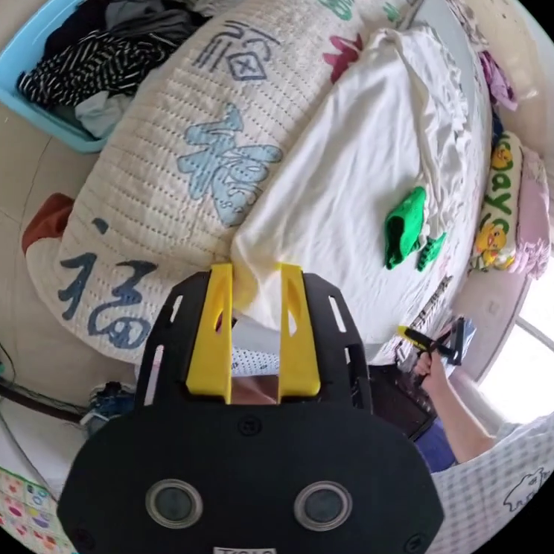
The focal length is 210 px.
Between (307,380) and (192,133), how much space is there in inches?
5.93

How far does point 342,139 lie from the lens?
0.522 ft

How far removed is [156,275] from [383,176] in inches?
9.76

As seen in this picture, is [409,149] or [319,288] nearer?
[319,288]

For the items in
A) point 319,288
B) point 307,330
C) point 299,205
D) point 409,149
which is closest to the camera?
point 307,330

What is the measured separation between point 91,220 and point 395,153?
0.315 metres

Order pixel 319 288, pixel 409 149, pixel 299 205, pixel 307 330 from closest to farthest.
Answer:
pixel 307 330, pixel 319 288, pixel 299 205, pixel 409 149

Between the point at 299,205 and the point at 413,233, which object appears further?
the point at 413,233

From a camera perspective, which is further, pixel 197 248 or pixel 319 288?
pixel 197 248

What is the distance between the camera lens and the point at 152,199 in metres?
0.112

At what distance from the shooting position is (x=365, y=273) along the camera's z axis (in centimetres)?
25.8

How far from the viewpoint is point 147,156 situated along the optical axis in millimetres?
104

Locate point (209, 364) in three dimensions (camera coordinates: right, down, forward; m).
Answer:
(-0.023, 0.031, 0.068)

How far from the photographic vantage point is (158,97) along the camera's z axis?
9.6 centimetres

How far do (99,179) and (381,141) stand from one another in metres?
0.270

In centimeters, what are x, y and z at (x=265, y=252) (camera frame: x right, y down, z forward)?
(-0.9, -1.9, 16.2)

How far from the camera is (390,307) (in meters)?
0.371

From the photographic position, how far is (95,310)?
0.117 meters

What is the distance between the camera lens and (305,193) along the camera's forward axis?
16.1cm

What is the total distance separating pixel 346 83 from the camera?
13.7 centimetres

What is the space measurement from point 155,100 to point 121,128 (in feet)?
0.113

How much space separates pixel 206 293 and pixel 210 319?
1.7 centimetres

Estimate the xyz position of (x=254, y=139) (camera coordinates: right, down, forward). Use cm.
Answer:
(-1.5, -9.8, 12.8)
